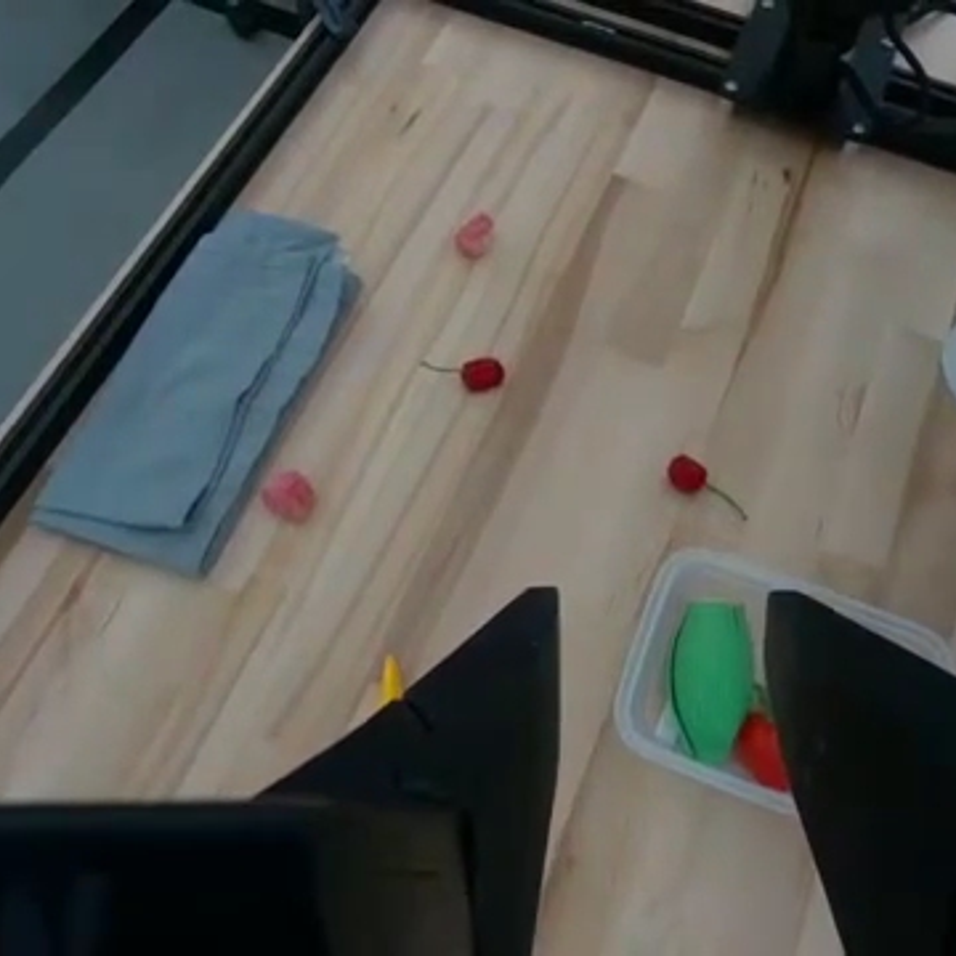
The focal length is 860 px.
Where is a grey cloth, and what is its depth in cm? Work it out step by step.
Position in the image: (163, 455)
Endpoints: (115, 550), (291, 222)
Span in the image = sqrt((291 - 115)^2 + (550 - 222)^2) = 372 px
Actual span ≈ 25.1 cm
Distance = focal length * actual span / span in the image = 860 * 25.1 / 372 = 58.0 cm
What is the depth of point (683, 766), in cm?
47.7
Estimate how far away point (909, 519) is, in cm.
57.0
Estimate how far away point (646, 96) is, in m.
0.708
